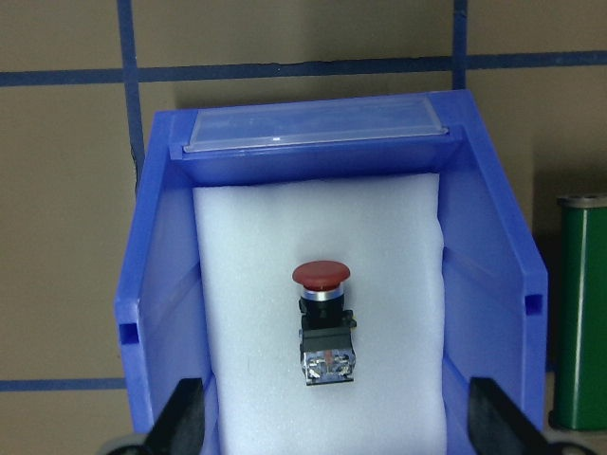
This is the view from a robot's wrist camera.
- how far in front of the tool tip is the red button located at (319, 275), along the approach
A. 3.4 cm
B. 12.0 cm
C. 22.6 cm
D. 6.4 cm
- B
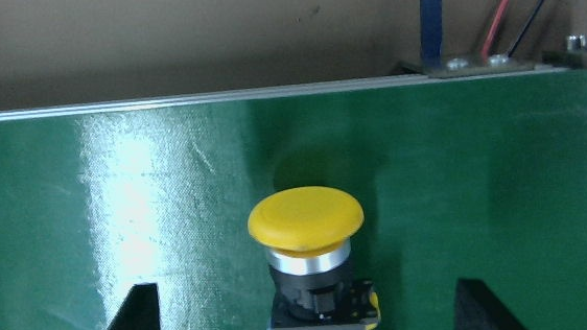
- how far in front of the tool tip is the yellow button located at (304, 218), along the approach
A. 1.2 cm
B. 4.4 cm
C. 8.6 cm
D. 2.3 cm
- A
